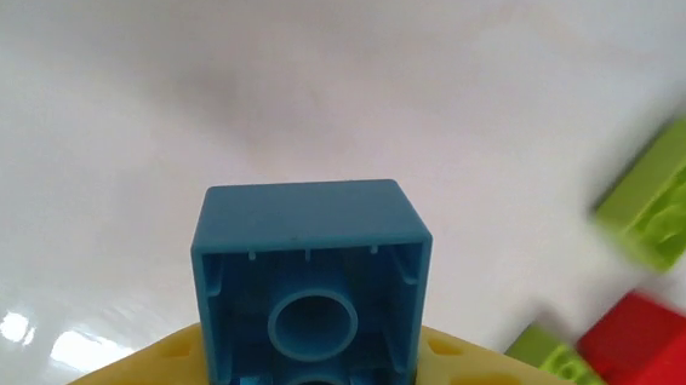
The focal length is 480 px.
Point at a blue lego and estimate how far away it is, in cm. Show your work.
Location: (309, 270)
Edges: (201, 323), (419, 323)
Apparent span = 419 - 201 = 218 px
True span ≈ 3.0 cm
Depth = focal length · true span / apparent span = 480 · 3.0 / 218 = 6.6 cm
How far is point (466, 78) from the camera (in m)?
0.19
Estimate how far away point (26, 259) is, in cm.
16.0
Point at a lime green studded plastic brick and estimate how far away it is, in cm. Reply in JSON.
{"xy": [646, 212], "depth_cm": 19.3}
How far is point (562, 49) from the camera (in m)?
0.20
